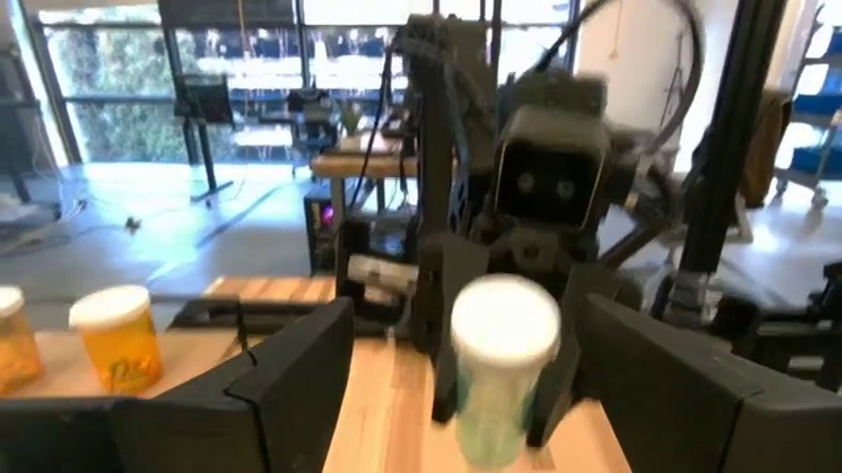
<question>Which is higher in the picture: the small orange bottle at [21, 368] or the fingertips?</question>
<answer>the fingertips</answer>
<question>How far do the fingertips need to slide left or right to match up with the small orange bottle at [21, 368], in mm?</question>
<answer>left by 301 millimetres</answer>
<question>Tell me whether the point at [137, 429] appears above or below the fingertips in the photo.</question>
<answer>below</answer>
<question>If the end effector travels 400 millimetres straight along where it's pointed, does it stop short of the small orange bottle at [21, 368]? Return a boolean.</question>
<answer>false</answer>
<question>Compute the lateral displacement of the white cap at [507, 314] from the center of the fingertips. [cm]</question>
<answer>right by 1.0 centimetres</answer>
